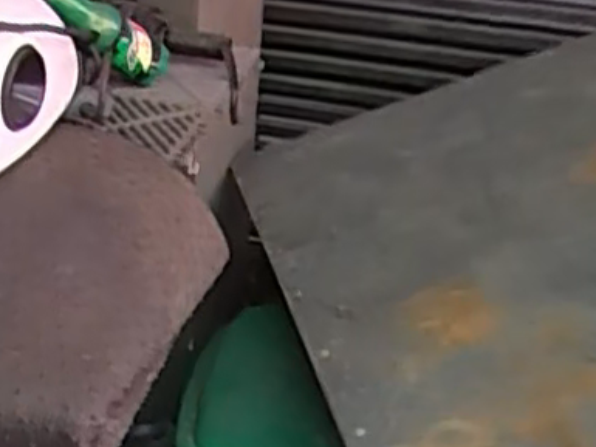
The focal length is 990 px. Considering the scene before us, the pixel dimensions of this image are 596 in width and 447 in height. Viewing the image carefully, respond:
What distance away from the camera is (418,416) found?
88.7cm

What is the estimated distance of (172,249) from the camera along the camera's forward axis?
2.733 ft

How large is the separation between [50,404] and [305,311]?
498 mm

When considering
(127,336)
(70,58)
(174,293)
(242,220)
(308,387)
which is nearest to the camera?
(127,336)

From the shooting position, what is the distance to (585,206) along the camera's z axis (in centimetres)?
117.6

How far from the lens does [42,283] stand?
698 millimetres

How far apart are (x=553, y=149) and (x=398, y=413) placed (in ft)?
2.034

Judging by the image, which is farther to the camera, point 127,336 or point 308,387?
point 308,387

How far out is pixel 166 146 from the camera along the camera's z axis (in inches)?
40.52

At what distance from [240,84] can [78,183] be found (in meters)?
0.462

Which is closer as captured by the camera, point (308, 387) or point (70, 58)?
point (70, 58)

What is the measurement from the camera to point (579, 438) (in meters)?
0.816

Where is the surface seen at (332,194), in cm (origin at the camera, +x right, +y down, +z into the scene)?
(4.7, -4.2, 141.7)

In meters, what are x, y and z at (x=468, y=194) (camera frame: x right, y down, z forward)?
(0.201, -0.036, 1.227)

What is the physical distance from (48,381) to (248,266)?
1.070 m

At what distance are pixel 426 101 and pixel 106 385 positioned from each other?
3.858 ft

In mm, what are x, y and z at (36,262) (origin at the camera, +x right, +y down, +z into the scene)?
(-195, 29, 719)

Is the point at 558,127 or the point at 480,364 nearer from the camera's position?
the point at 480,364

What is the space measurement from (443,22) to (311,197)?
2.287 feet

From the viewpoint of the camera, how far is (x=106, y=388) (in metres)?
0.617

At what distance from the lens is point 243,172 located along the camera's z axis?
1518 millimetres

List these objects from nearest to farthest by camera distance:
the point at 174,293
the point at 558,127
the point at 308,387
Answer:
1. the point at 174,293
2. the point at 308,387
3. the point at 558,127

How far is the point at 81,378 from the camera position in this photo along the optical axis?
617 mm
